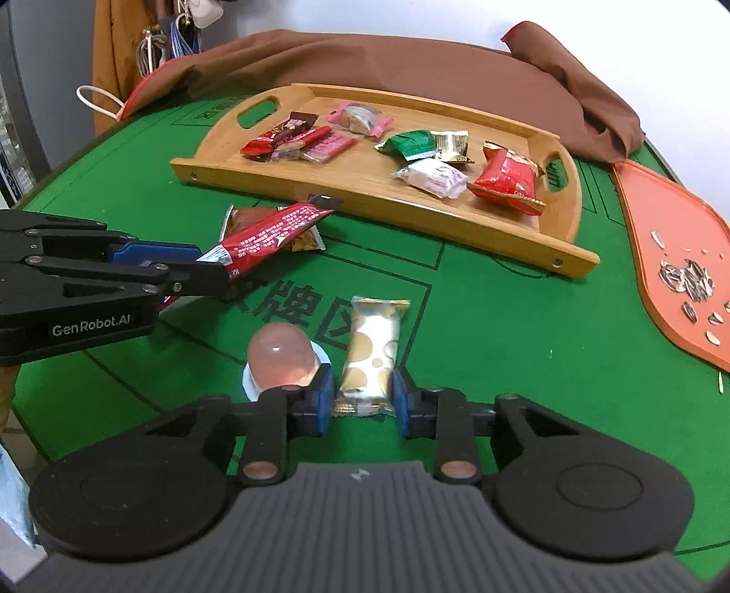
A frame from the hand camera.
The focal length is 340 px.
For my depth test, please say which of the pink jelly cup located at 283,358 and the green felt located at 525,319 is the farther object.
the green felt
Say the depth of the point at 615,199.
about 31.8 cm
does the camera sit more than 13 cm from the point at 316,154
(Y/N)
Y
i need the depth for the gold packet located at 372,351
about 15.4 cm
Is the point at 229,378 farther from the camera than the point at 439,143? (Y/N)
N
Now find how far the point at 229,378 is from the green felt located at 525,319.
about 18.4 cm
Need the closer of the point at 579,267 and the point at 384,381 to the camera.
the point at 384,381
